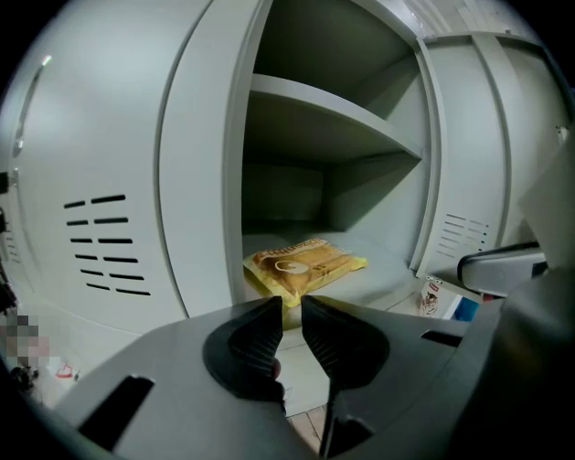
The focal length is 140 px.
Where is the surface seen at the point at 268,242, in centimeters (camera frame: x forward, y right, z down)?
(27.9, -3.9, 2.6)

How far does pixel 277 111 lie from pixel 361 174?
27.9 cm

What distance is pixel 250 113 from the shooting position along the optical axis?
128 millimetres

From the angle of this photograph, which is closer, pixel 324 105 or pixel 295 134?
pixel 324 105

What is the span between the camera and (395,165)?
0.222 metres

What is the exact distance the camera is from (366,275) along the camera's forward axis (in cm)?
17.7

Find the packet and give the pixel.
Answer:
(302, 267)

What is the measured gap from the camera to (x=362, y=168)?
30.8cm

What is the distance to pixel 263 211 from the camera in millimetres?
442

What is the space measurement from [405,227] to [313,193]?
31.9cm

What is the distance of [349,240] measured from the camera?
319mm

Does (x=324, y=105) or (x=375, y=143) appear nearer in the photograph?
(x=324, y=105)

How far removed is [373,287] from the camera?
0.153m

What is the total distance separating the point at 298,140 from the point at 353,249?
9.33 inches

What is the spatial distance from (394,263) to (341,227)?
0.213 metres

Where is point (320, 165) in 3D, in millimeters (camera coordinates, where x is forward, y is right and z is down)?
(411, 105, -208)

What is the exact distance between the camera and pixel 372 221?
0.296 metres

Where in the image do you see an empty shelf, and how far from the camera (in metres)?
[329,111], 0.110 metres

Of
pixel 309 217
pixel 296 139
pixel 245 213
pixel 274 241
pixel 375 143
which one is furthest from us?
pixel 309 217
